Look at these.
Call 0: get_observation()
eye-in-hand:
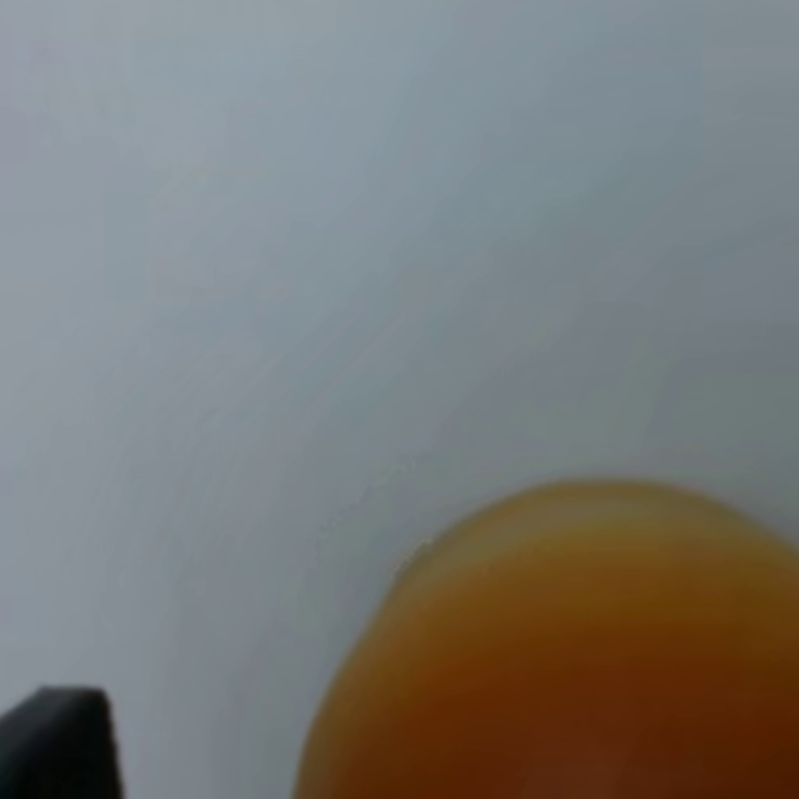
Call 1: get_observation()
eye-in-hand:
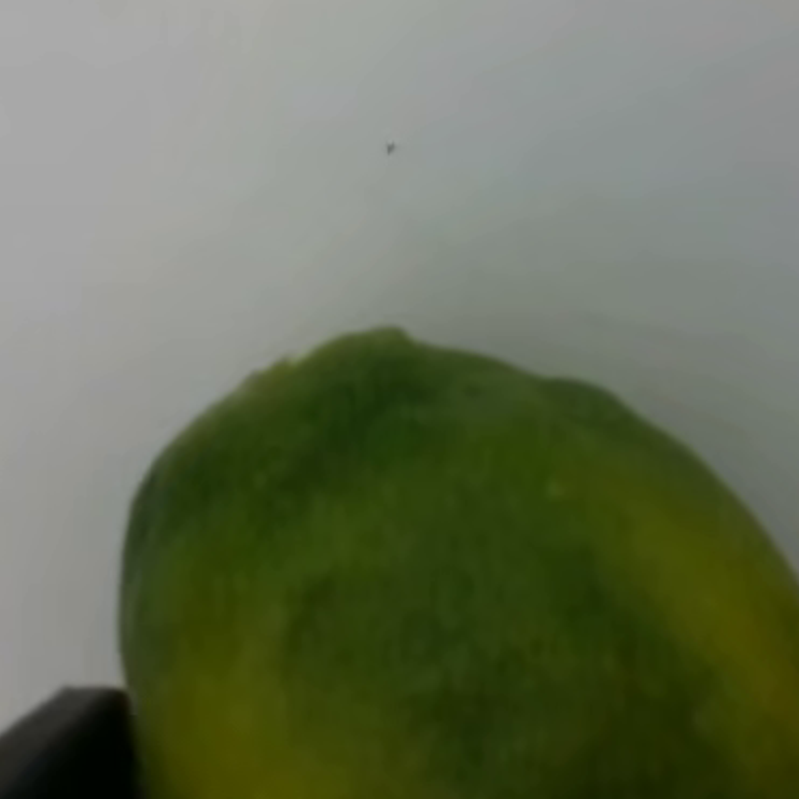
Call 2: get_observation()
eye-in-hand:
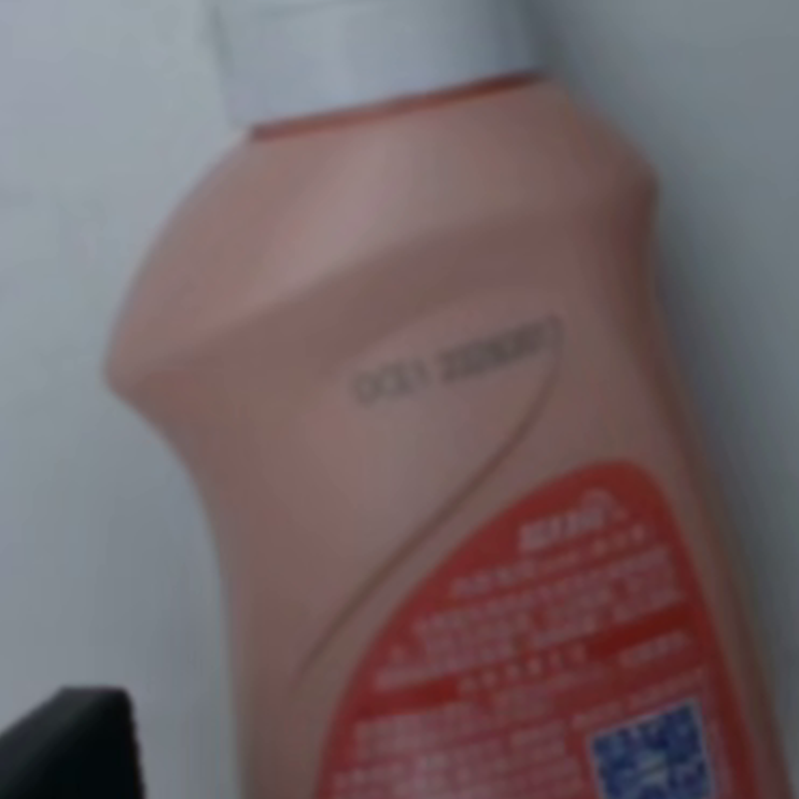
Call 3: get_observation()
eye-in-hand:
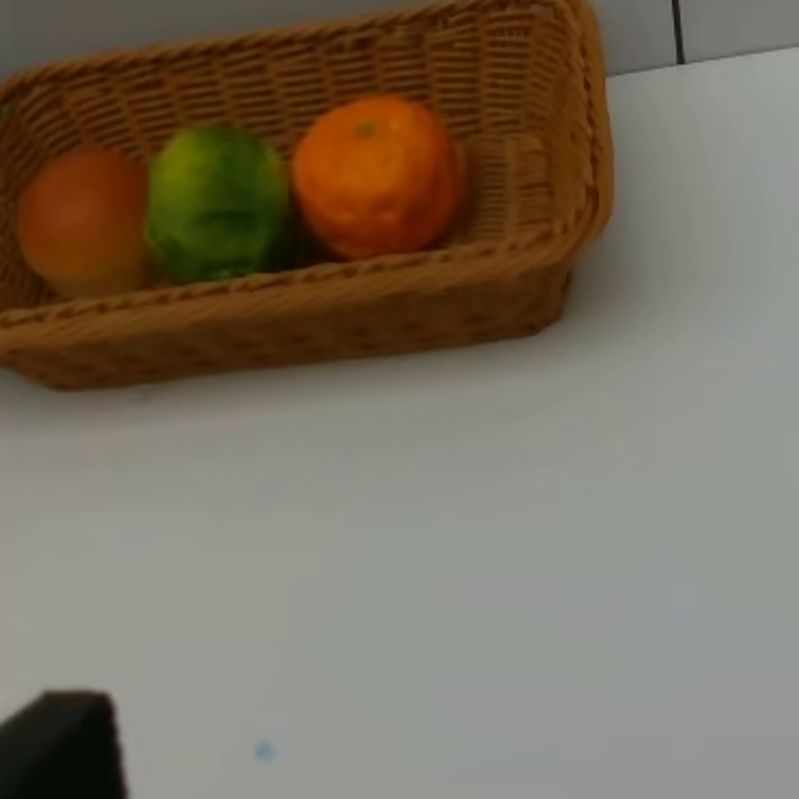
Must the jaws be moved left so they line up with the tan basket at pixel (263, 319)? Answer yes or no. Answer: yes
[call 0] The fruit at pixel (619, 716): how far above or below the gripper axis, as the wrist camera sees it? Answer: 0.4 cm up
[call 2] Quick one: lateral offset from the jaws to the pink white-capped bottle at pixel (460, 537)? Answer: 1.3 cm left
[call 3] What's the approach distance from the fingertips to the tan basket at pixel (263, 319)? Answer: roughly 38.6 cm
